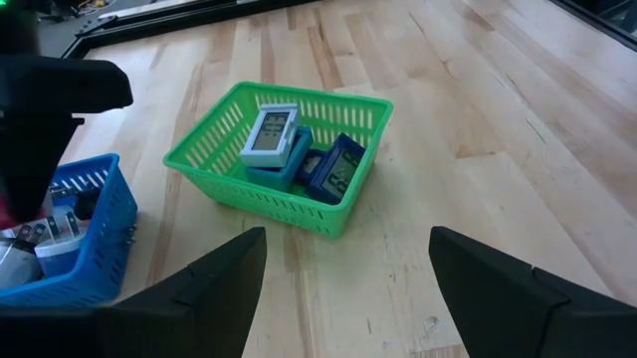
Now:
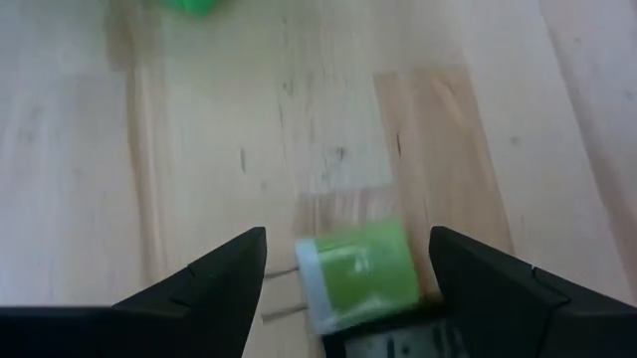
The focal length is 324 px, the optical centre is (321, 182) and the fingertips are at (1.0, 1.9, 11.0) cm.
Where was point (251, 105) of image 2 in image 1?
[371, 290]
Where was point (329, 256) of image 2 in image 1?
out of view
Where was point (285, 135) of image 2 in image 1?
[394, 309]
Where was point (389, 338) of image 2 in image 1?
out of view
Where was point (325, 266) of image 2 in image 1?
out of view
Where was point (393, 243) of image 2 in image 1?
out of view
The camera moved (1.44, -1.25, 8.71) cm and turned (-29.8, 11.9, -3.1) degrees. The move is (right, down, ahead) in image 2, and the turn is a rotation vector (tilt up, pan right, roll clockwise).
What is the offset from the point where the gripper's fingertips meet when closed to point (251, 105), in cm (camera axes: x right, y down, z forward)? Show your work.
In image 1: (371, 290)
Lens distortion: small
Corrected for the turn = (371, 290) rotated by (29.8, -11.9, 3.1) degrees = (300, 117)
Parallax in x = 300 − 251 = 49 px
Pixels from centre = 300 − 321 = -21 px
Depth = (focal length × move right − pixels from centre × move ahead) ÷ parallax = (324 × 1.44 − (-21) × 8.71) ÷ 49 = (466.56 − (-182.91)) ÷ 49 = 649.47 ÷ 49 = 13.3 cm
Right of the camera = (x − centre x) × depth ÷ focal length = (251 − 321) × 13.3 ÷ 324 = -2.9 cm
Down from the camera = (y − centre y) × depth ÷ focal length = (105 − 182) × 13.3 ÷ 324 = -3.2 cm
From the fingertips = (right, down, depth) − fingertips = (-2.9, -3.2, 13.3) − (1.0, 1.9, 11.0) = (-3.9, -5.1, 2.3) cm
If I closed now, would that point be between the fingertips? no
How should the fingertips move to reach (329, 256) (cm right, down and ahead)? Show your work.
In image 1: out of view, so can't triangulate
Estimated depth ≈ 9.5 cm
Right of the camera = (x − centre x) × depth ÷ focal length = (329 − 321) × 9.5 ÷ 324 = 0.2 cm
Down from the camera = (y − centre y) × depth ÷ focal length = (256 − 182) × 9.5 ÷ 324 = 2.2 cm
From the fingertips = (right, down, depth) − fingertips = (0.2, 2.2, 9.5) − (1.0, 1.9, 11.0) = (-0.8, 0.3, -1.5) cm
If I closed now, would that point be between the fingertips? yes
